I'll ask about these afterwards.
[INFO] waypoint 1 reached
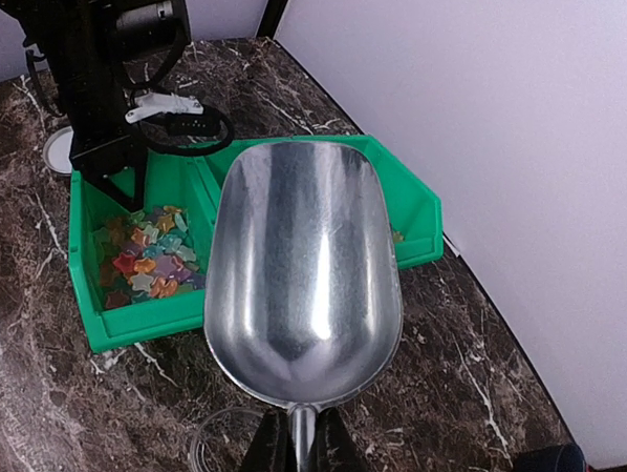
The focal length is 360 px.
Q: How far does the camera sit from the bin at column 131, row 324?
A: 0.236 meters
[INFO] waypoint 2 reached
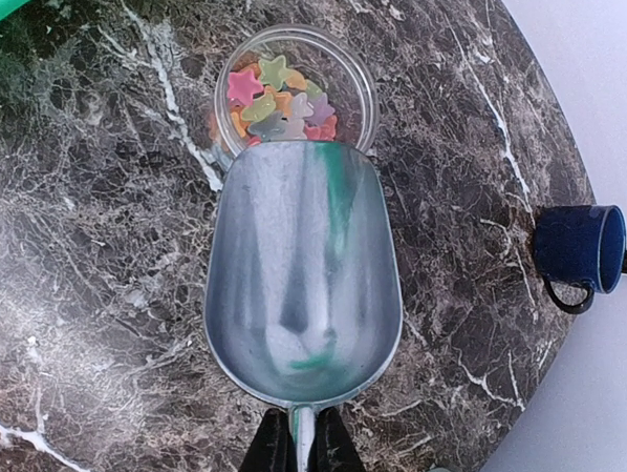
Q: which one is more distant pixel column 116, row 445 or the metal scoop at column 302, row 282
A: pixel column 116, row 445
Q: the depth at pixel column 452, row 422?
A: 0.311 meters
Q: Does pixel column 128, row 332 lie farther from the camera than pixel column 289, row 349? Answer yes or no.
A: yes
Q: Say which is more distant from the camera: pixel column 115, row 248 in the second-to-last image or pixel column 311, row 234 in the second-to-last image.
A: pixel column 115, row 248 in the second-to-last image
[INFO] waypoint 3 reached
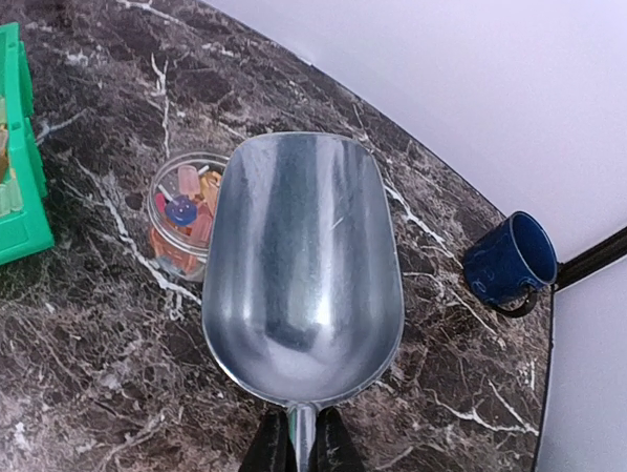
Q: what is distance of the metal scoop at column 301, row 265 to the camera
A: 0.102 meters
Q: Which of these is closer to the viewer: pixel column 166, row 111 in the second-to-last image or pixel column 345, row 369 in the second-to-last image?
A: pixel column 345, row 369 in the second-to-last image
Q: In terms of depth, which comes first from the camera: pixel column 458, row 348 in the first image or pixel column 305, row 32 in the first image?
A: pixel column 458, row 348 in the first image
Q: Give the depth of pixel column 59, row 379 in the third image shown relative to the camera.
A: 0.186 meters
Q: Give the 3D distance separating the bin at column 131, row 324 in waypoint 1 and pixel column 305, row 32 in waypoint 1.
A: 0.674 meters
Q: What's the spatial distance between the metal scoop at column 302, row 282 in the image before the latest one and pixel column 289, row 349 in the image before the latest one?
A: 0.021 meters
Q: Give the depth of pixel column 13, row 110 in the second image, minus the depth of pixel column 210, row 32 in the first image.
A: -0.519 meters
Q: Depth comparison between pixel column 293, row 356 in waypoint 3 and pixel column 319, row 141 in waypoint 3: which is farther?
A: pixel column 319, row 141 in waypoint 3
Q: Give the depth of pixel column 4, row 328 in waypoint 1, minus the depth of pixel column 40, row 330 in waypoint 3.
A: 0.062 meters
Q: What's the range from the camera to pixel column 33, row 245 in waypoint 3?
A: 0.178 meters
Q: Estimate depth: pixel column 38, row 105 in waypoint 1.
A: 0.396 meters
